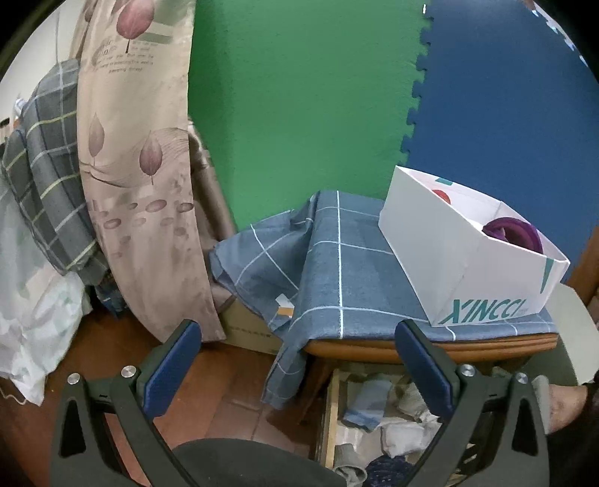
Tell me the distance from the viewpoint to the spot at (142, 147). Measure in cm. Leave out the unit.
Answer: 37.8
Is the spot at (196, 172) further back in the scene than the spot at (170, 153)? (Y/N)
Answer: Y
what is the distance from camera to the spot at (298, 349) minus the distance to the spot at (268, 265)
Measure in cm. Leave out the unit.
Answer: -29.0
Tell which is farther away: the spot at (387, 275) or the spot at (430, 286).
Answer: spot at (387, 275)
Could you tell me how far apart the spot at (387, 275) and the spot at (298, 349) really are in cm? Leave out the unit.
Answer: 14.3
